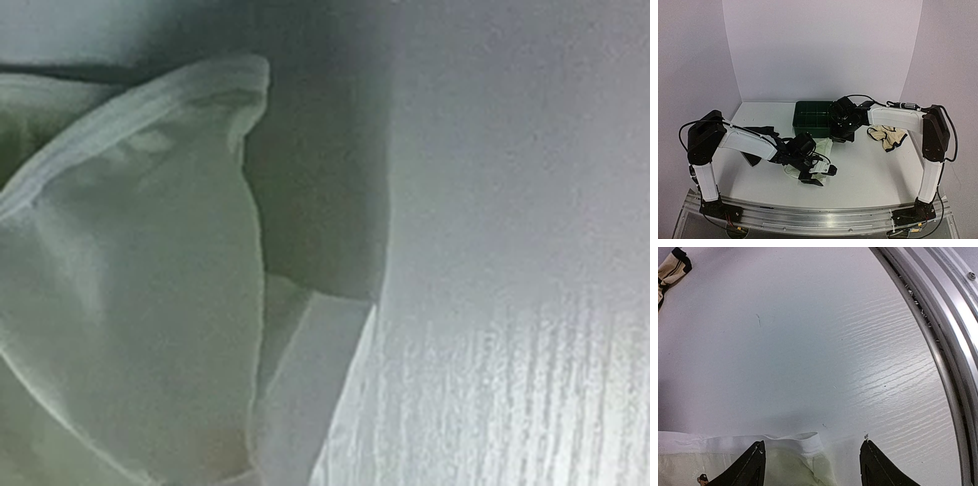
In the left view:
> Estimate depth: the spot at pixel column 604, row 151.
17.3 centimeters
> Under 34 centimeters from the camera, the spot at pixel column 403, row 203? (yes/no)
Yes
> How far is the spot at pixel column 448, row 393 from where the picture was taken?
19.3 centimeters
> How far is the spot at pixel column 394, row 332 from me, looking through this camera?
19.4 centimeters
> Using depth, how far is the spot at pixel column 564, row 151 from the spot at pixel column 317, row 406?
8.2 centimeters
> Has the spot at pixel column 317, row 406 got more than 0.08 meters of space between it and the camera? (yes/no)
Yes
